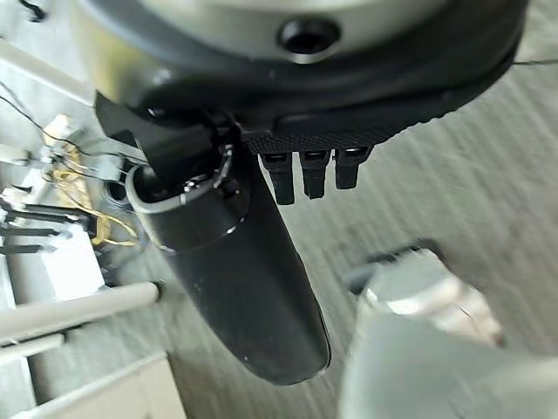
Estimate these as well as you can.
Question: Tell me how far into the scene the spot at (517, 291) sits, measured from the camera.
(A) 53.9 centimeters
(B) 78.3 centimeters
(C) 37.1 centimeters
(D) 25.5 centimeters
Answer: (A)

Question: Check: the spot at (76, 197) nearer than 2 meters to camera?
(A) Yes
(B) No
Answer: (A)

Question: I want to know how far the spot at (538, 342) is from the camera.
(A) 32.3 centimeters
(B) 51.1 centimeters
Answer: (B)

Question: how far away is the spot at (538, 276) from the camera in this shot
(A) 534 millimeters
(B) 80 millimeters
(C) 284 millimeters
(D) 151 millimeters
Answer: (A)

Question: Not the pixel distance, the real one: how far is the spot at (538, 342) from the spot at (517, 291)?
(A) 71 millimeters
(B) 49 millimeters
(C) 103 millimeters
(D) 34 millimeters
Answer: (C)

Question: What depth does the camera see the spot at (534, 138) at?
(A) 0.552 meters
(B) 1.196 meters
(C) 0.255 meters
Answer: (A)

